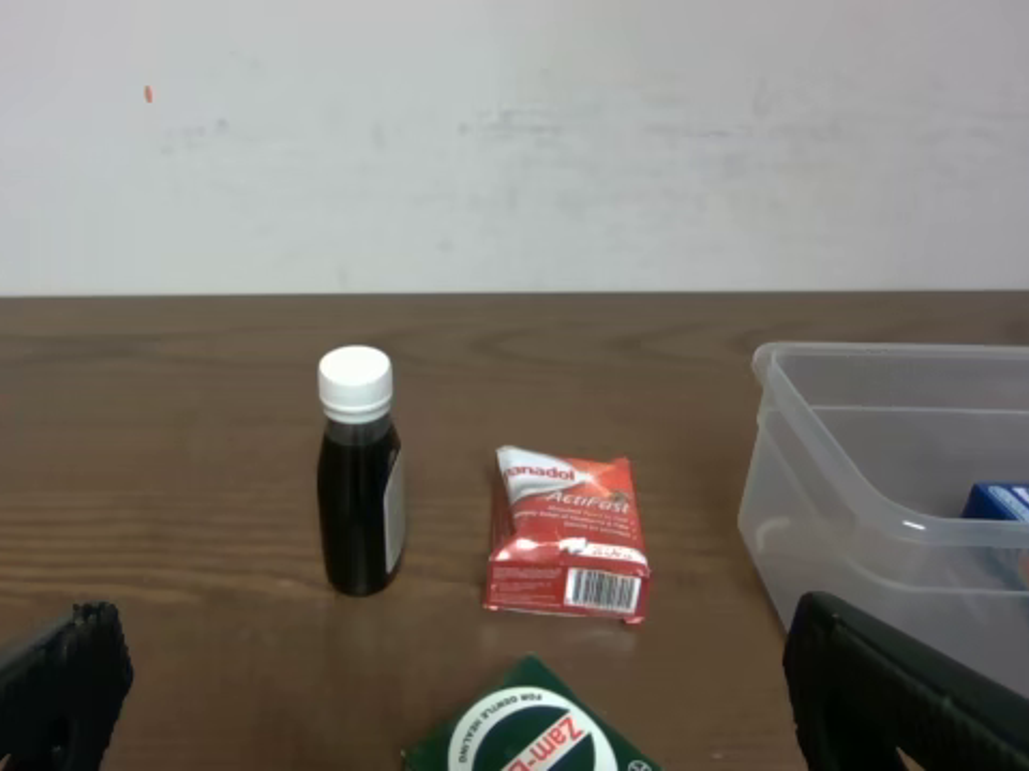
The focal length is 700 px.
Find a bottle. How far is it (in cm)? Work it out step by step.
Pixel: (361, 448)
Edge pixels: (318, 472), (402, 467)
Size in pixels = √((402 − 318)² + (472 − 467)²) = 84 px
Physical size ≈ 3.5 cm
Distance = focal length × physical size / size in pixels = 700 × 3.5 / 84 = 29.2 cm
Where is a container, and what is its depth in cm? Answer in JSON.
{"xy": [895, 420], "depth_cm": 30.8}
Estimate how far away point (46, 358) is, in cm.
52.2
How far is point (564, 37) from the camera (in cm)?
51.2
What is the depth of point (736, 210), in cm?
58.5
